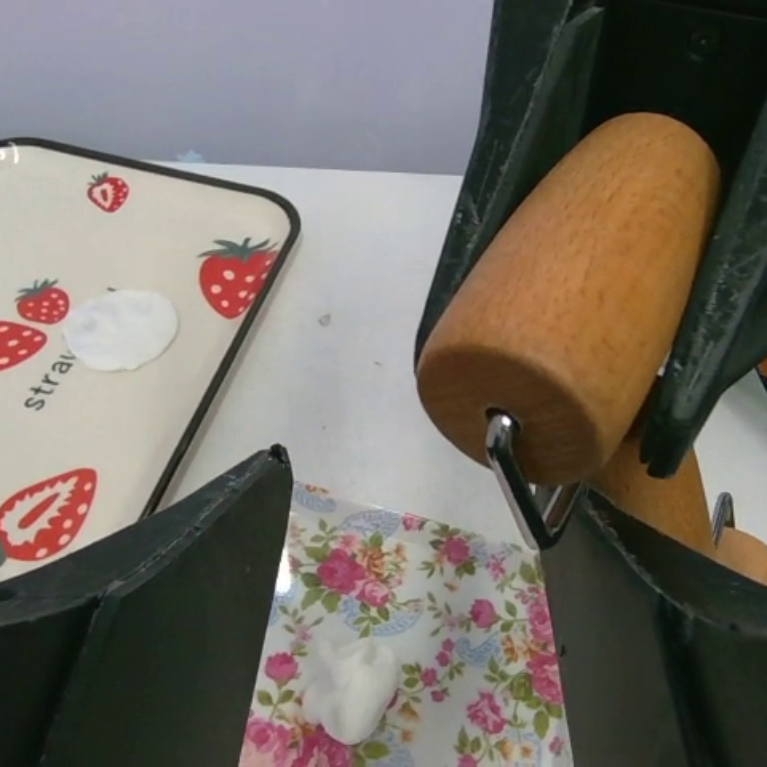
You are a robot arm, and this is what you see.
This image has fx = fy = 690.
The span of the dough located at (119, 328) from edge to edge is 2.8 inches.
The actual distance between the brown wooden roller located at (552, 336) and the dough located at (119, 328) is close to 17.1 inches.
Given the brown wooden roller located at (552, 336) and the dough located at (119, 328), the farther one from the lens is the dough.
The distance from the camera to the floral tray located at (395, 579) is 14.8 inches.
